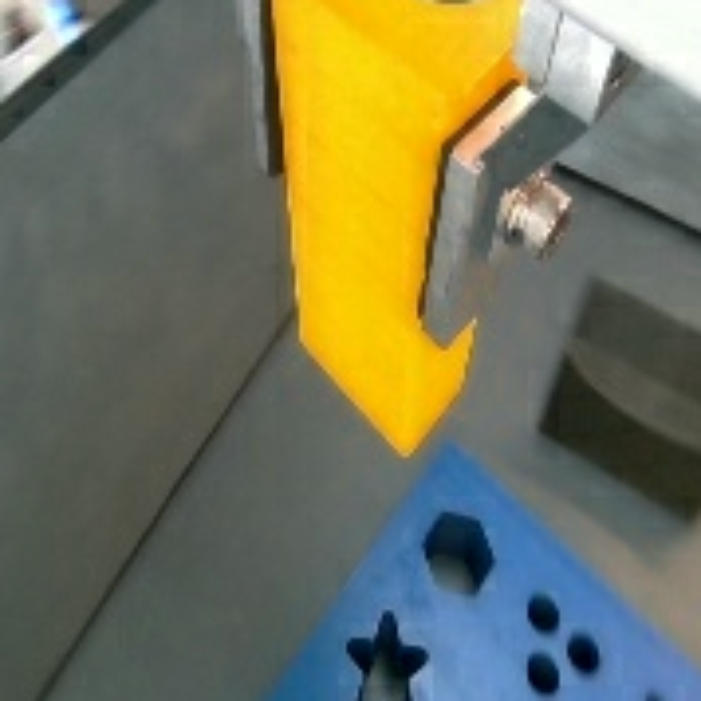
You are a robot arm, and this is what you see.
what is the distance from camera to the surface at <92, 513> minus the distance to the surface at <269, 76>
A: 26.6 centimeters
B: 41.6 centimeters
A

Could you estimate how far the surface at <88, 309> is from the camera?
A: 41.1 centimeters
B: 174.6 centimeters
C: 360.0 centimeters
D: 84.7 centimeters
A

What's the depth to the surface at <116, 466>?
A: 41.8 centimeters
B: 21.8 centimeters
A

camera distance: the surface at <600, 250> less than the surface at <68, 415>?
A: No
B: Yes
A

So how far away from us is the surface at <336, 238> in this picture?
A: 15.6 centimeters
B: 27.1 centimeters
A

